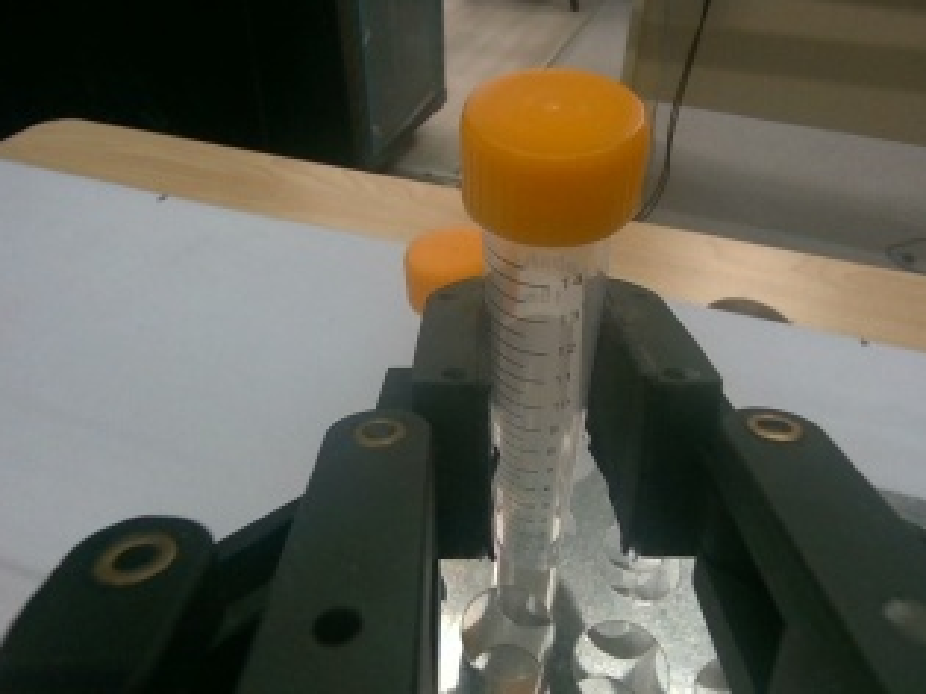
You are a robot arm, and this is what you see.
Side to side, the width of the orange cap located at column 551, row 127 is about 1.9 cm.
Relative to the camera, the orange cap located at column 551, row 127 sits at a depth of 6.5 cm.
